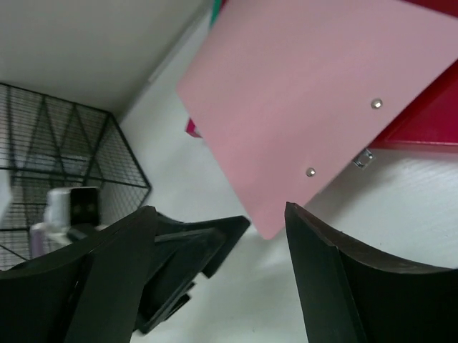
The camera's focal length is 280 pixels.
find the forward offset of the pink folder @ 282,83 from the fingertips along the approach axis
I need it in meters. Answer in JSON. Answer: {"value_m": 0.175}
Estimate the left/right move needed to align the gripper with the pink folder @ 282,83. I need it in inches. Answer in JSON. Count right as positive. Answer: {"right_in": 2.3}
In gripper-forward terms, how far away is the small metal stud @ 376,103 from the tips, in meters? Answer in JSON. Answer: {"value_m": 0.099}
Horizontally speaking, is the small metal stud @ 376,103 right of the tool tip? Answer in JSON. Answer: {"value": true}
